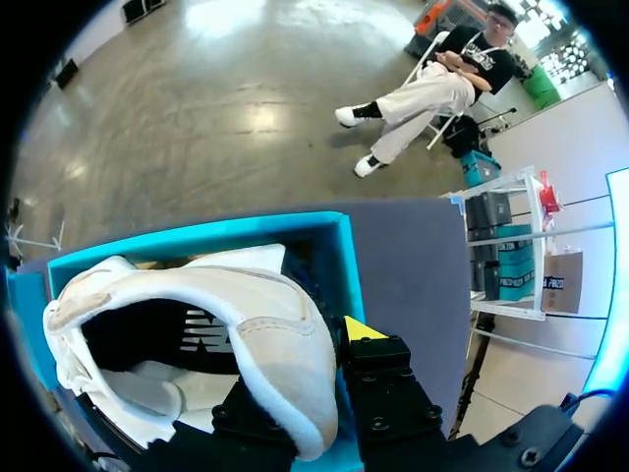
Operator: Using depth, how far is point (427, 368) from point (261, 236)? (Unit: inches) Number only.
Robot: 15.4
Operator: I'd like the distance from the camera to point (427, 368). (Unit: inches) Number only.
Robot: 12.5
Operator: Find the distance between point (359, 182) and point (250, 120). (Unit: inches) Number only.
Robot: 30.5
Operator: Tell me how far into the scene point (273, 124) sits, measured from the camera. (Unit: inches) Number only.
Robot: 42.4
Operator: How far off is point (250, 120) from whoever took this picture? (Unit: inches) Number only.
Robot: 41.0
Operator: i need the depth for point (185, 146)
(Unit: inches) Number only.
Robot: 36.6
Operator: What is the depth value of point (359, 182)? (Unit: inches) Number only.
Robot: 45.9
